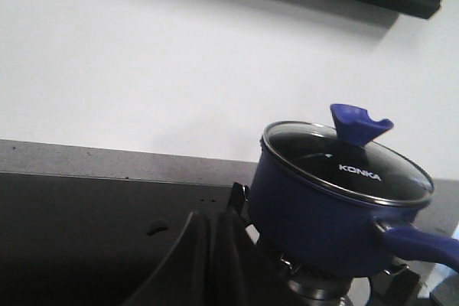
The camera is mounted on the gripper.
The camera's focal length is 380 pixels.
Operator: Of the two sideways gaps around the blue knob, is the gap to the left border the larger one? Format: JSON
Robot: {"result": "yes"}
Operator: To push the blue knob off the farther of the photo's left and right edges, which side of it do I poke, left or right? Format: JSON
Robot: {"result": "right"}
